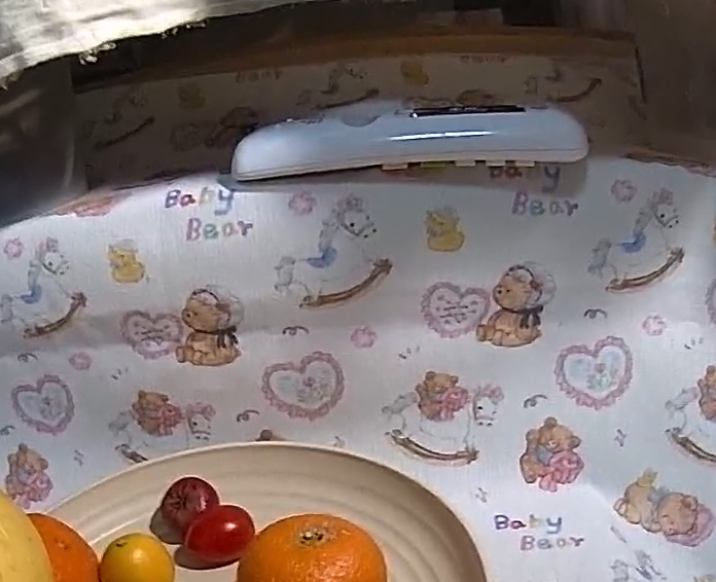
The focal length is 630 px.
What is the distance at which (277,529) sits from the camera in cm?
19.3

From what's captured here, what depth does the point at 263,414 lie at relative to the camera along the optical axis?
281 mm

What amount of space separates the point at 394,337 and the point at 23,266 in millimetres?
169

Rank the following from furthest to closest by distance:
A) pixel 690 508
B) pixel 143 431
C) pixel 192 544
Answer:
pixel 143 431 → pixel 690 508 → pixel 192 544

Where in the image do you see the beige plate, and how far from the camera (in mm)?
(450,574), 207 mm

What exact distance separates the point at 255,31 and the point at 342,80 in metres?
0.07

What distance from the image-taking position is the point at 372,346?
0.27 meters

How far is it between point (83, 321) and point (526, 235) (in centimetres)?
19.3

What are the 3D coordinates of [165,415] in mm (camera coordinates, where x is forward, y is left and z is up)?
(282, 90, -57)

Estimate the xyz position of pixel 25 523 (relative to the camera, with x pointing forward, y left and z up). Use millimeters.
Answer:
(147, 92, -60)

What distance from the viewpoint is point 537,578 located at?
0.22 metres

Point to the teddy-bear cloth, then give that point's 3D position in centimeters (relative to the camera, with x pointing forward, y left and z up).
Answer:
[665,471], at (25.6, -14.2, -7.5)

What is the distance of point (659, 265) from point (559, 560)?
5.26 inches

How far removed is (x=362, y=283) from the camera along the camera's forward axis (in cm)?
25.9

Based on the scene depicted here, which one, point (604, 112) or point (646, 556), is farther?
point (604, 112)

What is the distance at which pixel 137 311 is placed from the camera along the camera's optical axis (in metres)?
0.26

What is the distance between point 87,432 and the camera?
0.28 meters

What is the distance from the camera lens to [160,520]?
0.837ft

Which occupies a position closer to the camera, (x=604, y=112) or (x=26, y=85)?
(x=26, y=85)
